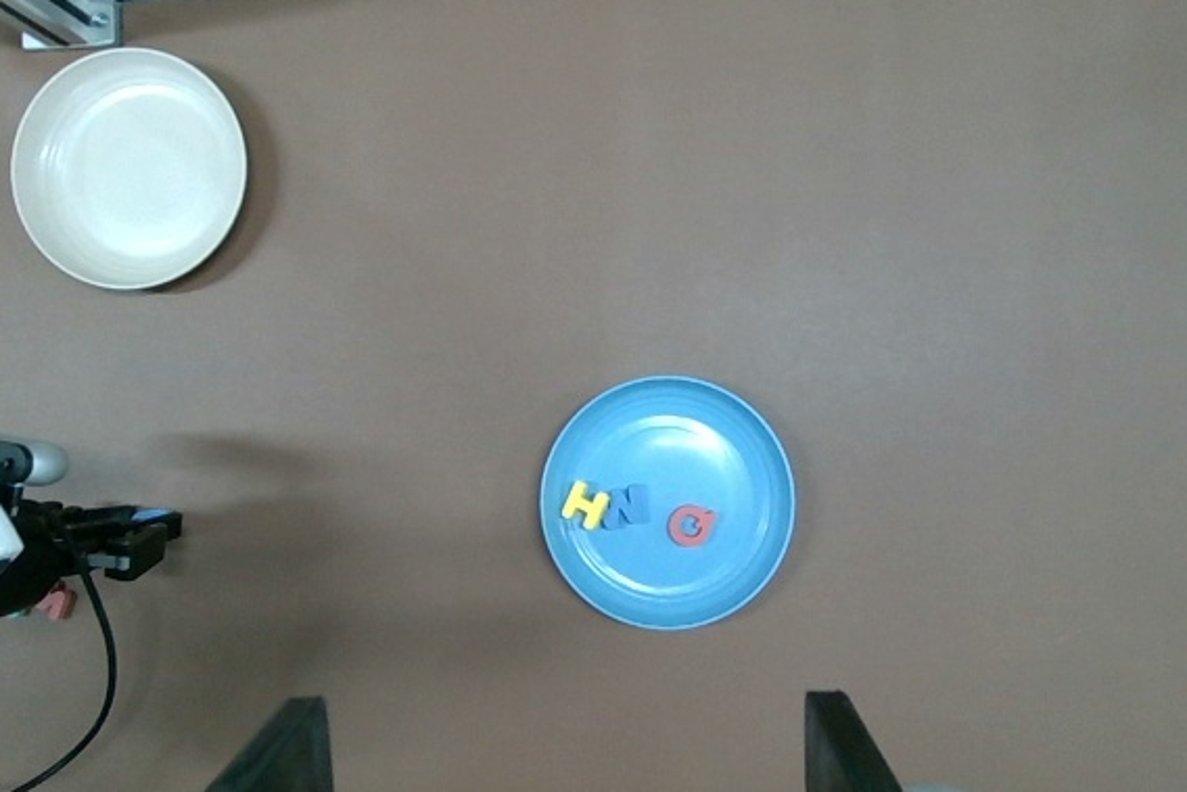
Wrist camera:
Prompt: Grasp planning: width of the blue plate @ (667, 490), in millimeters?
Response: 196 mm

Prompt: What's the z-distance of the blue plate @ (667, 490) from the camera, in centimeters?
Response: 64.8 cm

